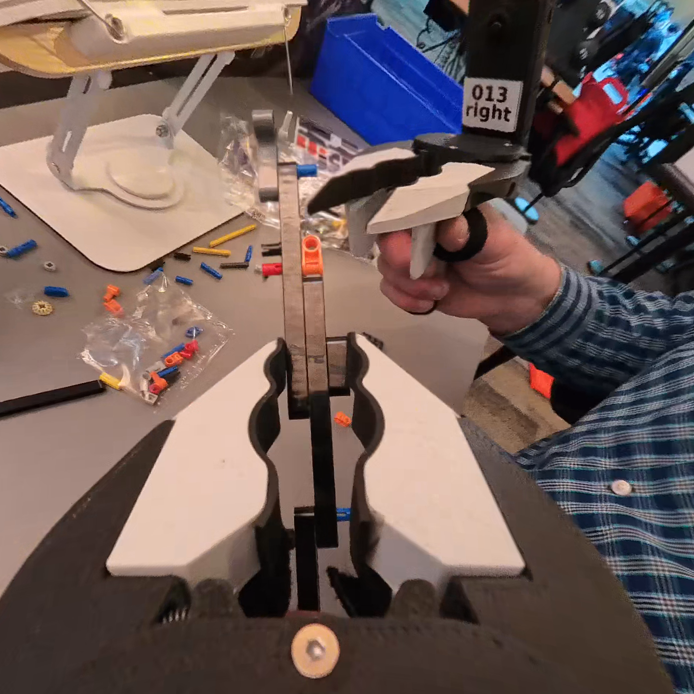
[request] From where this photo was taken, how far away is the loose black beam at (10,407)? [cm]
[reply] The loose black beam at (10,407) sits about 24.0 cm away.
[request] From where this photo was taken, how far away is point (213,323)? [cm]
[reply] Point (213,323) sits about 36.5 cm away.
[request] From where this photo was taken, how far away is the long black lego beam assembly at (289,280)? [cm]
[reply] The long black lego beam assembly at (289,280) sits about 15.2 cm away.
